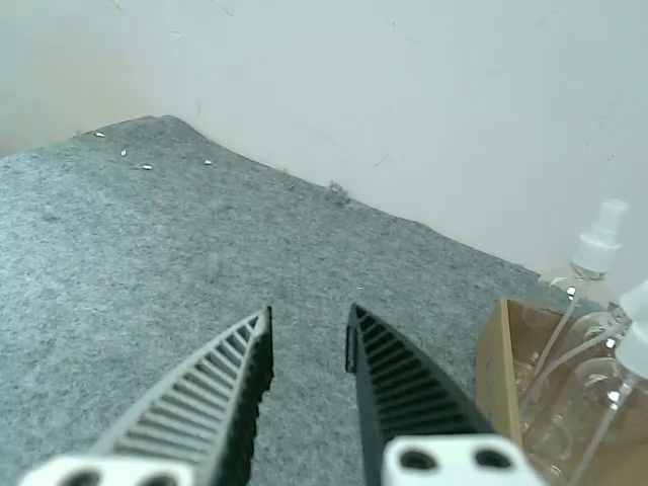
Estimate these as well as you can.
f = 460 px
Operator: I need the depth offset of the spot at pixel (301, 201) relative to the spot at pixel (429, 320), please.
1) 92 millimeters
2) 60 millimeters
3) 40 millimeters
4) 141 millimeters
Robot: 1)
Operator: I need the depth offset of the spot at pixel (520, 122) relative to the spot at pixel (55, 337), please.
1) 139 millimeters
2) 89 millimeters
Robot: 1)
Operator: I need the depth offset of the spot at pixel (406, 56) relative to the spot at pixel (59, 449), please.
1) 206 millimeters
2) 321 millimeters
Robot: 1)
